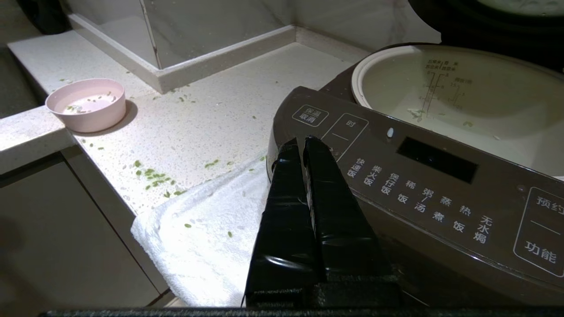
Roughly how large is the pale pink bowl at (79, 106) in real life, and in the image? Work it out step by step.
True span: about 12.1 cm
Endpoints: (50, 110), (125, 101)
Span in the image = sqrt((125 - 50)^2 + (110 - 101)^2) = 76 px
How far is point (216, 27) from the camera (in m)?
0.615
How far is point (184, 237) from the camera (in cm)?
34.1
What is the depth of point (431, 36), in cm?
57.6
